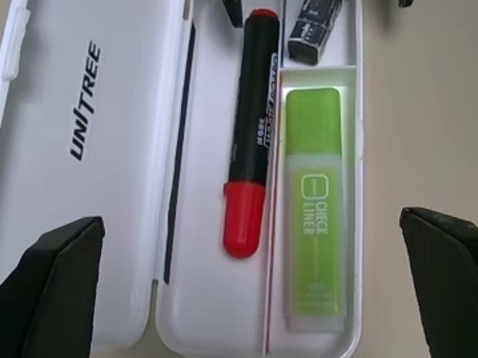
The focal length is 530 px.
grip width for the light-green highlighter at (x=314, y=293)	24 mm
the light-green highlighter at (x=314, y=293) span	111 mm
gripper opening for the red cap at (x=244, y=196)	16 mm
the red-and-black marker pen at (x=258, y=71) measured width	18 mm
